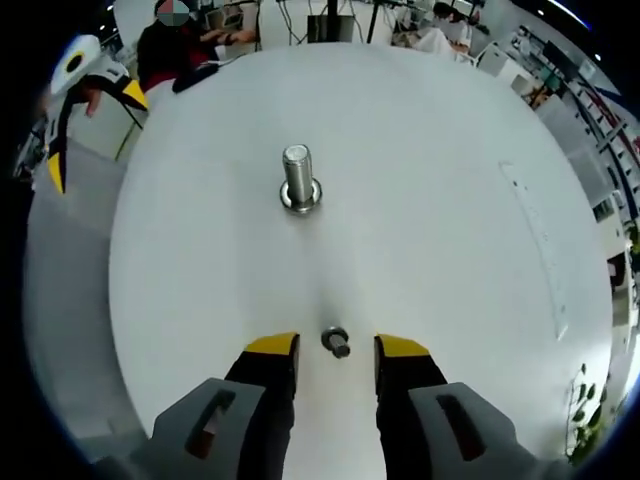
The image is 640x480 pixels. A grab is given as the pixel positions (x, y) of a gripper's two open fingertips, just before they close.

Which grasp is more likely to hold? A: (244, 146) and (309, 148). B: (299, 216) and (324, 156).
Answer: B

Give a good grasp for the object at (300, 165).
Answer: [[273, 182], [325, 174]]

